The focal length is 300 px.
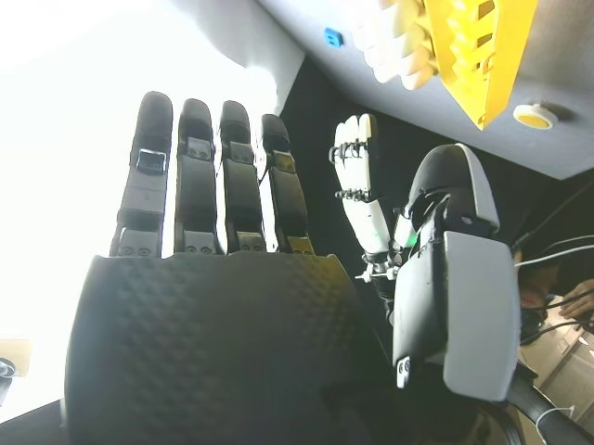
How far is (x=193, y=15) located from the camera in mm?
454

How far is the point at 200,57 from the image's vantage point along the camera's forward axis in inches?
19.65

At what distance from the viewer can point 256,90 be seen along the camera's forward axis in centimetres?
62.6

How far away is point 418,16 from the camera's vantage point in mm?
304

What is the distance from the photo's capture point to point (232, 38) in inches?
20.67

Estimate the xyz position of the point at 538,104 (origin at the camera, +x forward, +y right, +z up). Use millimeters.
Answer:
(445, 381, 214)

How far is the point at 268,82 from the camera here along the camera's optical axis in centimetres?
64.3

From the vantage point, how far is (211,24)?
0.483 metres

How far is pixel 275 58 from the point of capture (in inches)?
24.65

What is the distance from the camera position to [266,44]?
591 millimetres
